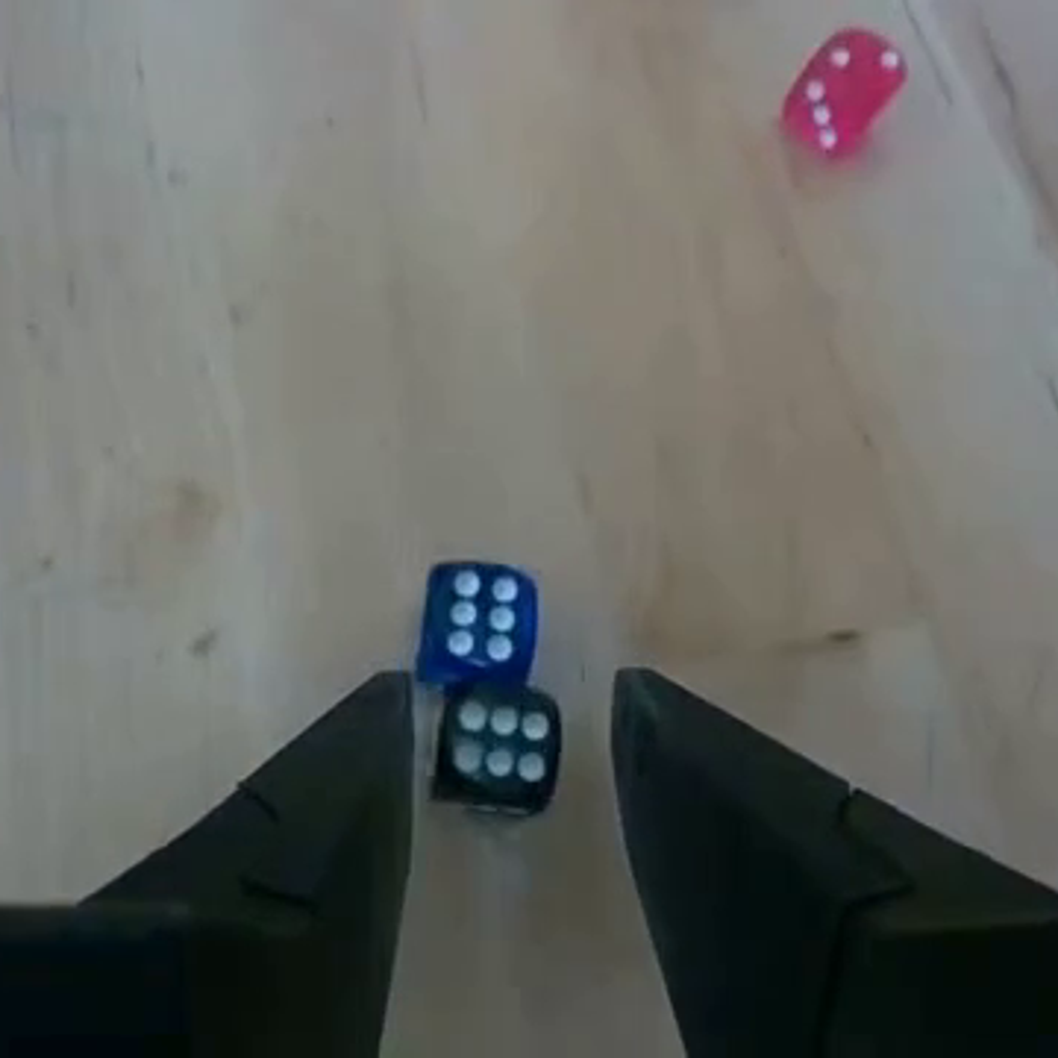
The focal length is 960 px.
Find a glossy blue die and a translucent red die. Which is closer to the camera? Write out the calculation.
Glossy blue die: pixel (483, 621), depth: about 11.1 cm
Translucent red die: pixel (839, 92), depth: about 15.1 cm
Compare the depths: 11.1 < 15.1
Closer: glossy blue die
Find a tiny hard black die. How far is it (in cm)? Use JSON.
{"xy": [501, 747], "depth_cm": 10.5}
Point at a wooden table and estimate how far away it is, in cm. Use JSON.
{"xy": [77, 442], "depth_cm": 12.8}
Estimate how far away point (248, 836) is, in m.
0.067
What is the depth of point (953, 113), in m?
0.165
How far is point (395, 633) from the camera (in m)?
0.124
